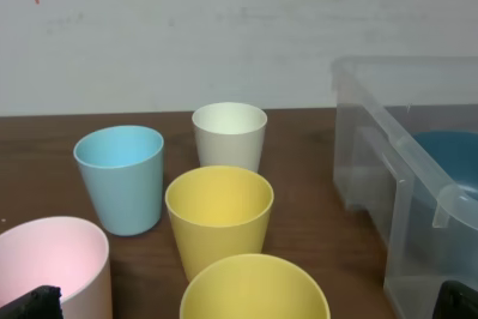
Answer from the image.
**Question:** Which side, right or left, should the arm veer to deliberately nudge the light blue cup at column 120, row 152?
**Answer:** left

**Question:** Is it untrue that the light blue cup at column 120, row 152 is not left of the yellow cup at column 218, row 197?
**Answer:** yes

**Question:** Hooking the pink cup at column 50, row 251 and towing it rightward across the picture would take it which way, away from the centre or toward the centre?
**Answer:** toward the centre

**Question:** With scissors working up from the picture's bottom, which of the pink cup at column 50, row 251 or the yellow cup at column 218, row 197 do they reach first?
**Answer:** the pink cup

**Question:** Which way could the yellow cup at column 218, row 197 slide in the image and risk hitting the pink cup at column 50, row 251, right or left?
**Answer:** left

